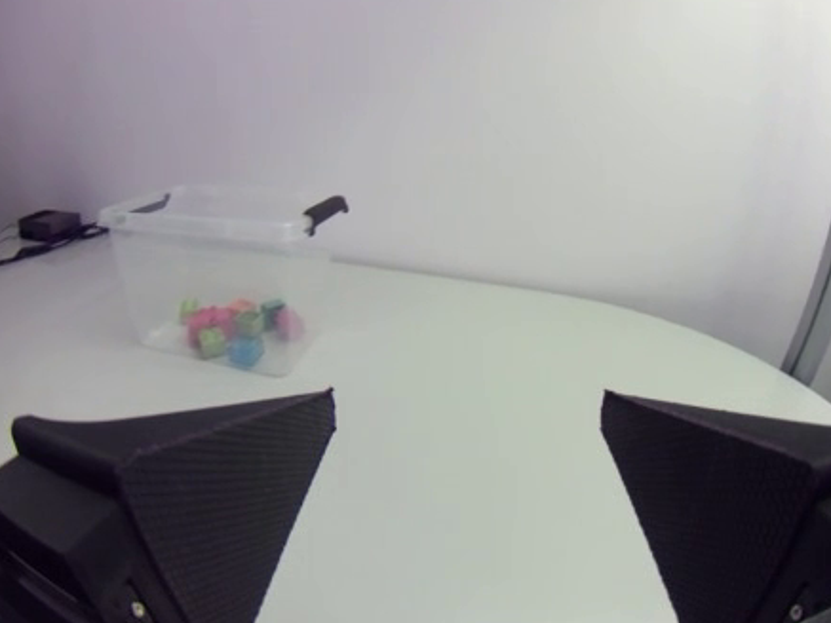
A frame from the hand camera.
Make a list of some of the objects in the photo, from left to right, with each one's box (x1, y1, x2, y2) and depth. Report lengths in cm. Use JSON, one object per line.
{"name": "clear plastic bin", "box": [99, 186, 348, 376], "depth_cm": 38.8}
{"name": "colorful small cube", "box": [198, 327, 228, 359], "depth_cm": 42.6}
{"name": "colorful small cube", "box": [228, 336, 264, 368], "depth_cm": 42.8}
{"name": "colorful small cube", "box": [236, 310, 264, 338], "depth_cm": 41.3}
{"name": "colorful small cube", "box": [276, 306, 304, 342], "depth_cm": 42.0}

